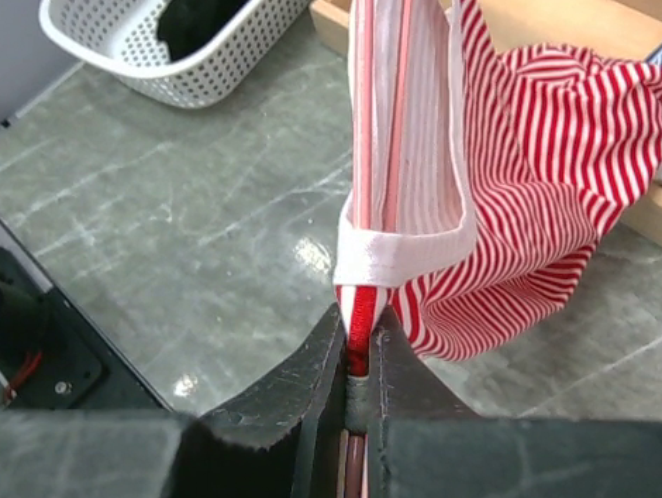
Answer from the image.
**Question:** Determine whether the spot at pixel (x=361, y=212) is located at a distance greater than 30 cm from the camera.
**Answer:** no

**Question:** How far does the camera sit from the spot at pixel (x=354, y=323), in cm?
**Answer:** 12.4 cm

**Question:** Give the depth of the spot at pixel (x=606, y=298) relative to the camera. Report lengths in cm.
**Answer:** 44.1 cm

